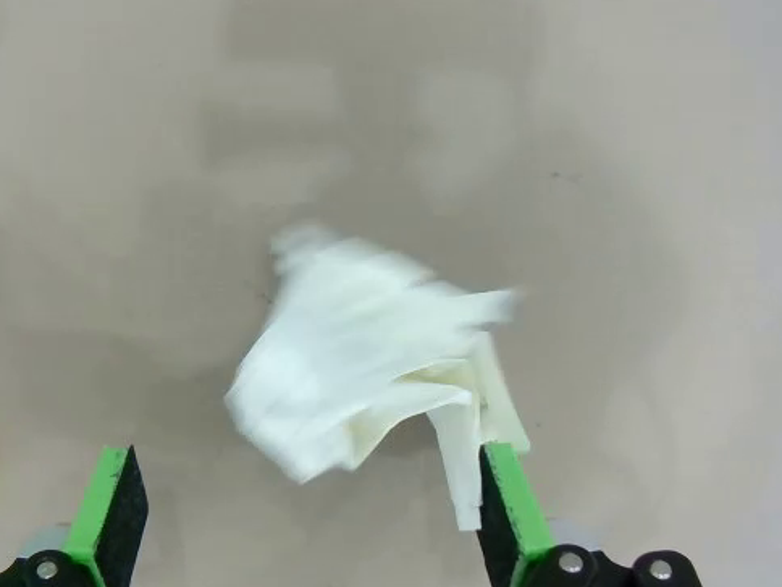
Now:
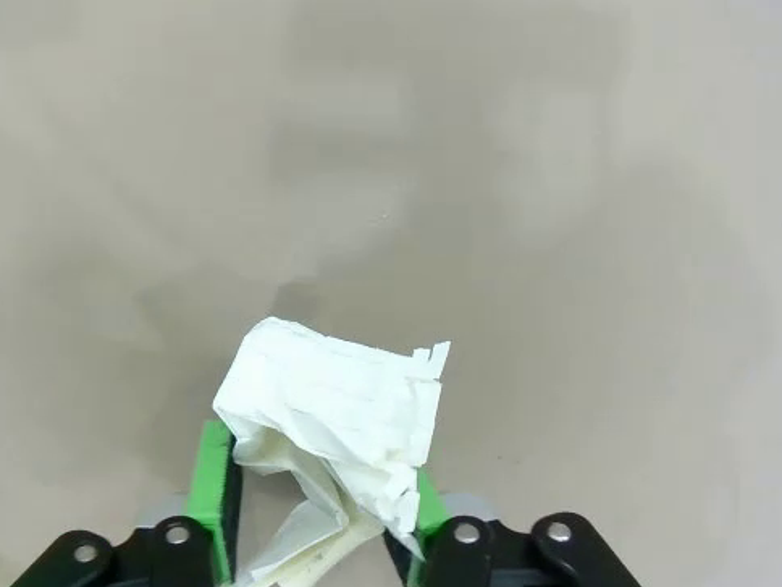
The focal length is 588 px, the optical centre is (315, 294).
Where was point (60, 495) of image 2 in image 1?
[59, 304]
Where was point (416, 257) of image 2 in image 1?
out of view
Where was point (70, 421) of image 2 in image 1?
[76, 201]
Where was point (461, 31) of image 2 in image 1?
out of view
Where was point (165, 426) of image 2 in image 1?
[189, 181]
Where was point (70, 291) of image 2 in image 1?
[86, 48]
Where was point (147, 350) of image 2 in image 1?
[171, 95]
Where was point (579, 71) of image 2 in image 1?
out of view
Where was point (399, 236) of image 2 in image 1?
out of view
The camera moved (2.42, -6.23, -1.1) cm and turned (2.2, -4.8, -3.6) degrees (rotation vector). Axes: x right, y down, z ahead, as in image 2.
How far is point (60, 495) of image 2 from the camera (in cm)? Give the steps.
Match in image 1: (59, 304)
Lens distortion: too large to triangulate
Estimated depth ≈ 17.6 cm
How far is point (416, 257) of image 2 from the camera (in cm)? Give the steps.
Match in image 1: out of view, so can't triangulate
Estimated depth ≈ 13.8 cm
